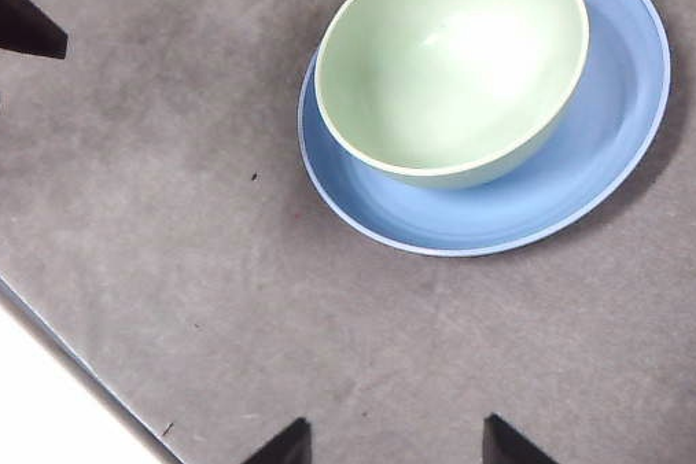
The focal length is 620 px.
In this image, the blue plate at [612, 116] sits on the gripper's right.
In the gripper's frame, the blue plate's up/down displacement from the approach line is four centimetres up.
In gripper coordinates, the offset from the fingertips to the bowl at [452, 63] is three centimetres right, six centimetres up and twenty-eight centimetres forward.
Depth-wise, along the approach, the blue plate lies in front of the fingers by twenty-three centimetres.
